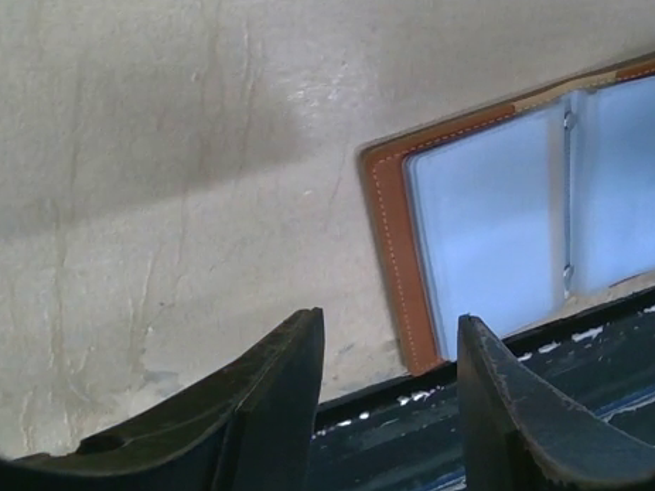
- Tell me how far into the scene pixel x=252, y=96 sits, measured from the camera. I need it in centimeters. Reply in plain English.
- The distance from the camera to pixel x=252, y=96 is 17.8 cm.
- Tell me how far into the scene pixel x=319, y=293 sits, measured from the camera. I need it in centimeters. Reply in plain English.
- The distance from the camera to pixel x=319, y=293 is 22.1 cm.
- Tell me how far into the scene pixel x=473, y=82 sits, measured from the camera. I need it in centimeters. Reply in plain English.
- The distance from the camera to pixel x=473, y=82 is 19.8 cm.
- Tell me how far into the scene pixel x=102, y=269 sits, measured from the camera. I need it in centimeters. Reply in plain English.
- The distance from the camera to pixel x=102, y=269 is 19.1 cm.
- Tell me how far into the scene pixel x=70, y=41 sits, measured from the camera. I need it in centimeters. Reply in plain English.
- The distance from the camera to pixel x=70, y=41 is 15.8 cm.
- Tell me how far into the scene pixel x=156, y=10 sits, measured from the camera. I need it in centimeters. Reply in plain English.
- The distance from the camera to pixel x=156, y=10 is 16.0 cm.
